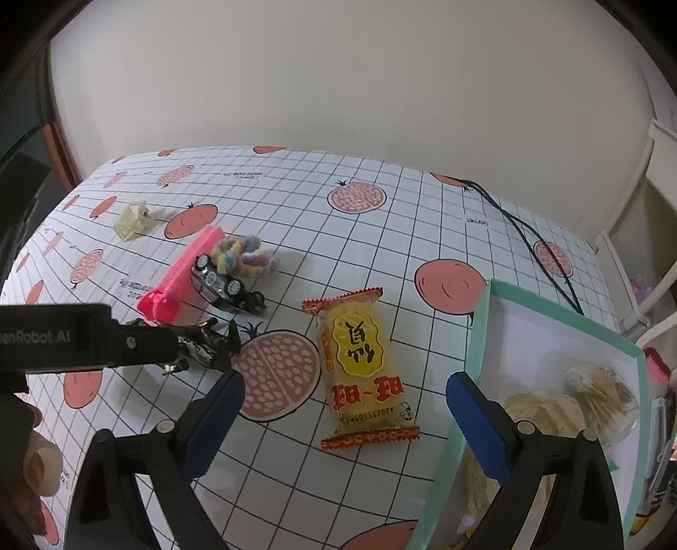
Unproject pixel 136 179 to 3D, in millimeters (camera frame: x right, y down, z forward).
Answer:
(-416, -237, 357)

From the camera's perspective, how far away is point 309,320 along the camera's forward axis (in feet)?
0.621

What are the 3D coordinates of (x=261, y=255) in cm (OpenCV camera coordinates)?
(-6.9, -3.6, 21.2)

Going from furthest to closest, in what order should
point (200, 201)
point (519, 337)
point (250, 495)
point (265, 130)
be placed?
point (265, 130), point (200, 201), point (519, 337), point (250, 495)

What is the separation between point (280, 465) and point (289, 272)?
0.491ft

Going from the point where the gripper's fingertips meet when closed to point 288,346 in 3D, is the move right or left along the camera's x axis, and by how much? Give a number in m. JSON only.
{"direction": "left", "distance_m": 0.039}

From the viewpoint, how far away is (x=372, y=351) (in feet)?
0.490

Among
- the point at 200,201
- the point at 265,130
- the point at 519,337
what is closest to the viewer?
the point at 519,337

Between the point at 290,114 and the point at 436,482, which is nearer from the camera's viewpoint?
the point at 436,482

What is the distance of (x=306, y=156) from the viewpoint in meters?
0.350

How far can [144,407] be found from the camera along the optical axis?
139 millimetres

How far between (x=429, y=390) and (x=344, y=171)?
28.9 cm

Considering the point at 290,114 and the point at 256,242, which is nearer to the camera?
the point at 256,242

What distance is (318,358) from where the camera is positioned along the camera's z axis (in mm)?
172

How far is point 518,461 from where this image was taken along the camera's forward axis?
0.163ft

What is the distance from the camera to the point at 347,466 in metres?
0.131

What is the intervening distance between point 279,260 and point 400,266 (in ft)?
0.348

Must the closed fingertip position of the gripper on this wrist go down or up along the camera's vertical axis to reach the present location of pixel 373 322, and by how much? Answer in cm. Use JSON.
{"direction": "up", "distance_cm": 2.1}

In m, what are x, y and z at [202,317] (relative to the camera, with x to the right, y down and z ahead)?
(-0.114, 0.015, 0.187)

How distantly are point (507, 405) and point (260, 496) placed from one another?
16.2 cm

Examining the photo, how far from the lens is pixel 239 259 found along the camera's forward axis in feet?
0.577

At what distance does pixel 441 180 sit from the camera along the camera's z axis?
0.319m

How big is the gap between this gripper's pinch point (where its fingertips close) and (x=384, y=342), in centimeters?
3.6

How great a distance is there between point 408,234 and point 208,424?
0.766 feet

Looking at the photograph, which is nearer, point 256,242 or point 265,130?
point 256,242

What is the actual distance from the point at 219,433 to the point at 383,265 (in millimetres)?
183

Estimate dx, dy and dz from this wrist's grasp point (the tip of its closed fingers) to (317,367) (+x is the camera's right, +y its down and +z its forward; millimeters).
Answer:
(-18, 10, 39)
